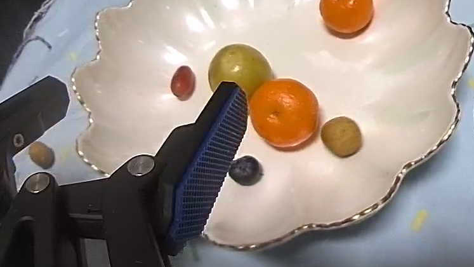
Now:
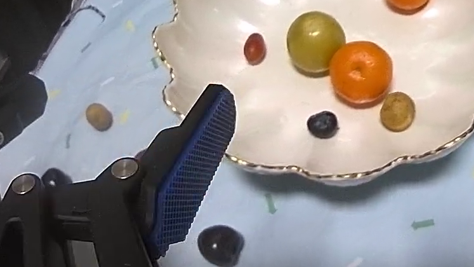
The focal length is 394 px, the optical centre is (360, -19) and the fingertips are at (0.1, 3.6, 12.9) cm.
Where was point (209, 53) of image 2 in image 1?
[134, 90]
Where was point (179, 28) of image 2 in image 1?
[101, 66]
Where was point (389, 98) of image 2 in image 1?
[330, 129]
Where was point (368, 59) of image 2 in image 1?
[287, 101]
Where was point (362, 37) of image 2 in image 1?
[288, 71]
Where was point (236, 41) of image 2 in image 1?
[163, 75]
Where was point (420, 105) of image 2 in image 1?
[365, 138]
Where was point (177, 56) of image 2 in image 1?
[97, 98]
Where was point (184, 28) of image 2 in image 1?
[108, 65]
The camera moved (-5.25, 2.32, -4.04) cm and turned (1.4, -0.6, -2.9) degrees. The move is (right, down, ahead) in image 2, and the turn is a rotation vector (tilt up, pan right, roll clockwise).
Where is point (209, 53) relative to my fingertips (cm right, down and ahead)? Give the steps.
In image 1: (134, 90)
Lens distortion: too large to triangulate
Depth ≈ 30.6 cm
Right of the camera ≈ -12.6 cm
Down from the camera ≈ 6.0 cm
Offset = (right, down, depth) - fingertips = (-12.6, 6.0, 30.6) - (0.1, 3.6, 12.9) = (-12.7, 2.4, 17.7) cm
Between the fingers? no
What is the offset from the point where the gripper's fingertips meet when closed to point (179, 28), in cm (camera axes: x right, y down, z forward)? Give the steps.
In image 1: (101, 66)
Lens distortion: too large to triangulate
Depth ≈ 28.8 cm
Right of the camera ≈ -14.4 cm
Down from the camera ≈ 3.8 cm
Offset = (right, down, depth) - fingertips = (-14.4, 3.8, 28.8) - (0.1, 3.6, 12.9) = (-14.5, 0.2, 15.9) cm
Between the fingers? no
